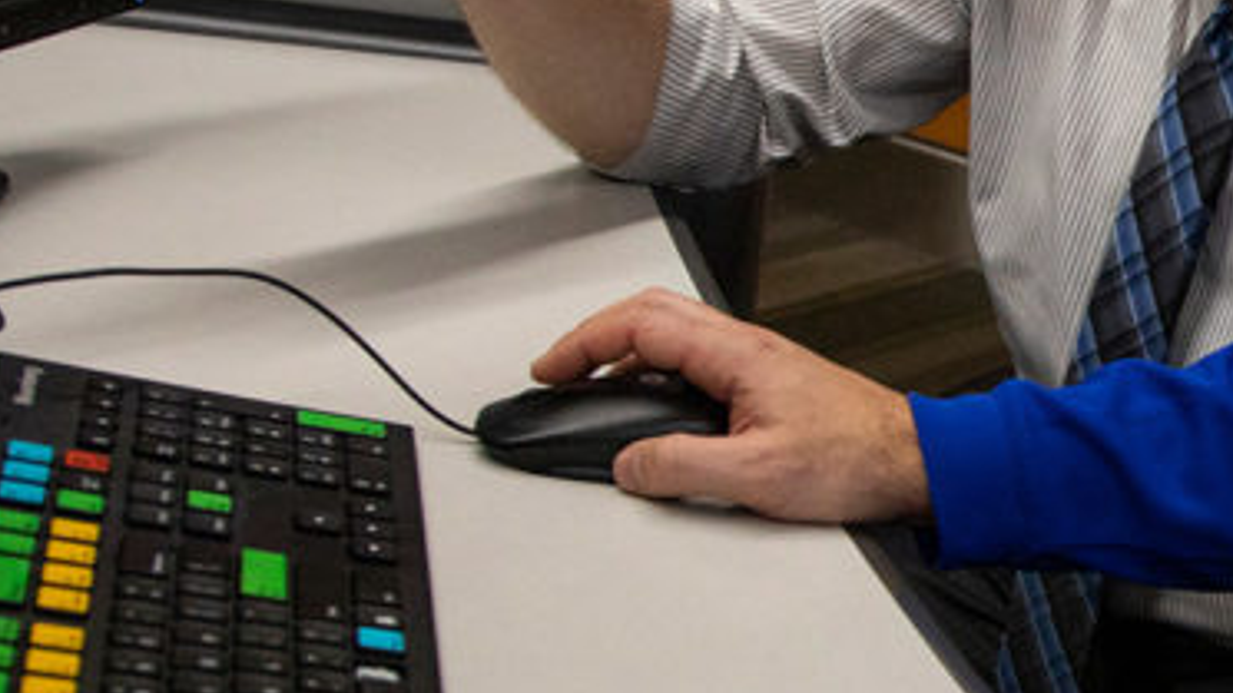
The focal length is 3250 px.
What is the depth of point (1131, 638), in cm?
173.0
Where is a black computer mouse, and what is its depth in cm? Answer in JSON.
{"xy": [591, 419], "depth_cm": 137.3}
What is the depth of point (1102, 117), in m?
1.793
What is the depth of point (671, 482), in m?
1.352
